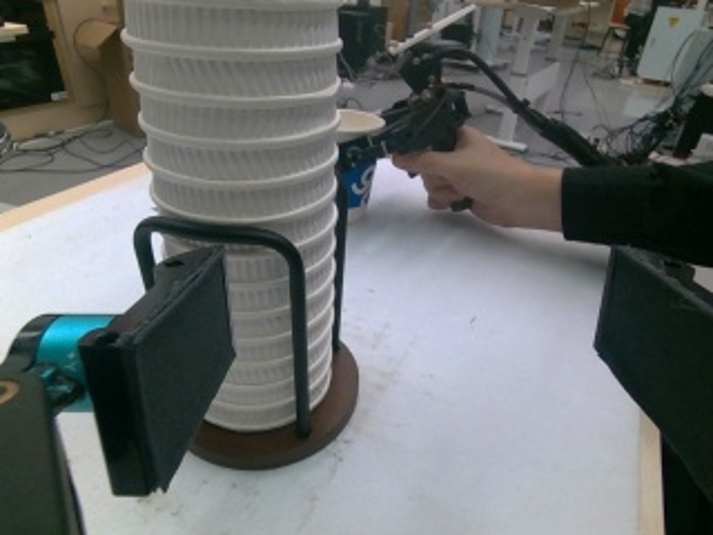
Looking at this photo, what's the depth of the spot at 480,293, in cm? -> 38.1 centimeters
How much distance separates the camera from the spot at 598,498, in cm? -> 23.4 centimeters
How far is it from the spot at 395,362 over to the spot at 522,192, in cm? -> 19.8 centimeters
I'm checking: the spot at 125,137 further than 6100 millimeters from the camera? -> No
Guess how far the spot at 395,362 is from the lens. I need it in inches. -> 12.2 inches
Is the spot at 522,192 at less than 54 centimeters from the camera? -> Yes
